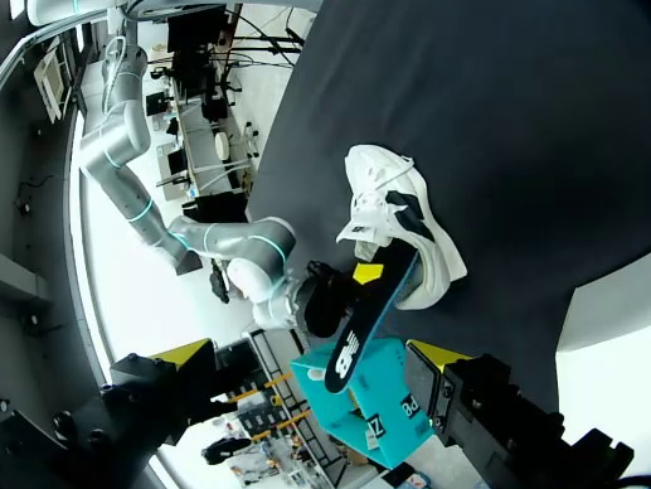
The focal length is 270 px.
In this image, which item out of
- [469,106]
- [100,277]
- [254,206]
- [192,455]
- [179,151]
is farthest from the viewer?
[179,151]

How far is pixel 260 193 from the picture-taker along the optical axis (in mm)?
1008

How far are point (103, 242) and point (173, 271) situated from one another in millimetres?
1167

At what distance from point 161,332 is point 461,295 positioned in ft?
11.119

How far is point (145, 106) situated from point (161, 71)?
5.541ft

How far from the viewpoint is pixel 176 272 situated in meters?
2.939

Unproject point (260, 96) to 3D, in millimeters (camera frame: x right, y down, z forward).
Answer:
(-670, -1564, 2434)

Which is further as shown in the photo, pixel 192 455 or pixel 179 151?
pixel 179 151

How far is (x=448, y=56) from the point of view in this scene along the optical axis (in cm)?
27.0

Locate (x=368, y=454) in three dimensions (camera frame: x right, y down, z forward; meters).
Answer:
(0.119, 0.538, 0.522)

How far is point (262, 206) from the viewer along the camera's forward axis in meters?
1.020

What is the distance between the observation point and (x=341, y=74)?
0.448m

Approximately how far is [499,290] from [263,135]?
9.026ft

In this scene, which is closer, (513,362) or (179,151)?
(513,362)

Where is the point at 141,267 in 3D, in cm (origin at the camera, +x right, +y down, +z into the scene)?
(-238.5, 30.6, 286.0)

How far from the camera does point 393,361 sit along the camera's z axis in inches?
20.64

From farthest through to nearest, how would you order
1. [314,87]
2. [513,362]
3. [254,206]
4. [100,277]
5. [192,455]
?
[100,277], [192,455], [254,206], [314,87], [513,362]

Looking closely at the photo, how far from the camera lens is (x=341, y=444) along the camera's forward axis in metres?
2.755

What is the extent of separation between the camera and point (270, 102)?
7.539 feet

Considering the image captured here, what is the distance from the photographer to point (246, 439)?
2047mm

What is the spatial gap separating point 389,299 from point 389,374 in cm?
30.1

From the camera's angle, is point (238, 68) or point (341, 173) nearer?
point (341, 173)

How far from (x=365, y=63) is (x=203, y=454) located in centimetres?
305.2
